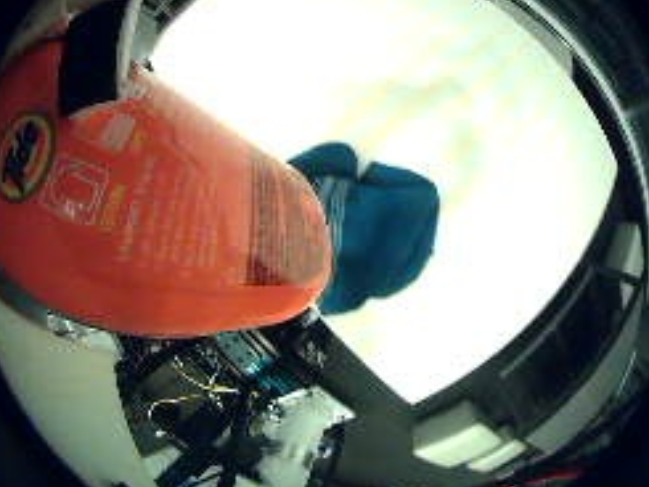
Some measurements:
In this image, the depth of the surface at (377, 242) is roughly 11.4 inches.
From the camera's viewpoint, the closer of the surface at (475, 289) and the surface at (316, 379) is the surface at (475, 289).
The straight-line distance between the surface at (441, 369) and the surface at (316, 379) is 11.2 inches.
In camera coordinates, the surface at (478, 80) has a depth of 10.6 inches.
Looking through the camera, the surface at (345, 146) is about 13.1 inches away.
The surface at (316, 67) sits 13.7 inches from the camera.
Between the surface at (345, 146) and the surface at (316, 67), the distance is 9.2 inches.
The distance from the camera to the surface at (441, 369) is 15.2 inches.
